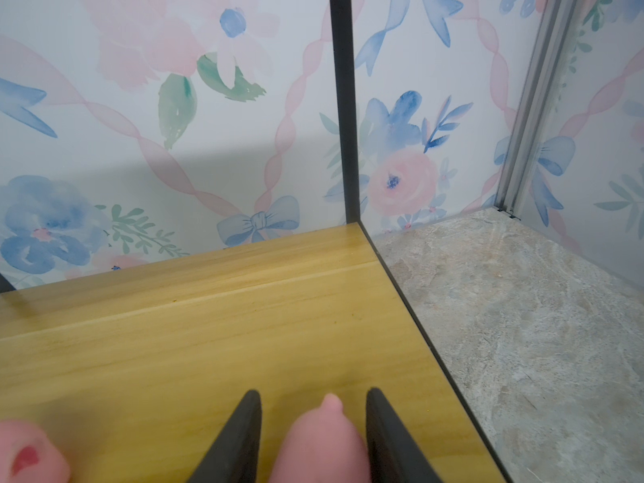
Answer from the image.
For this image, determine the depth of the surface at (267, 155). -> 0.42 meters
which is deeper the surface at (590, 167) or the pig seen at (321, 443) -> the surface at (590, 167)
Of the two, the surface at (467, 234) and the surface at (79, 27), which is closest to the camera? -> the surface at (79, 27)
Roughly how far is the pig seen at (321, 443) from the surface at (267, 155) in the actual scene? -> 0.39 meters
camera to the surface at (380, 457) distance pls -> 0.07 meters
what depth is the surface at (256, 75) at -> 0.37 meters
